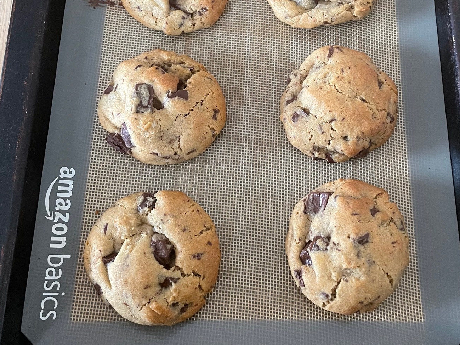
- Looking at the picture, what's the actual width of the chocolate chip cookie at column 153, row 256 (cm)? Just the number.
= 9.2
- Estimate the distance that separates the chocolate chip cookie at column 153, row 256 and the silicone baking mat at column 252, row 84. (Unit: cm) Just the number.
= 15.0
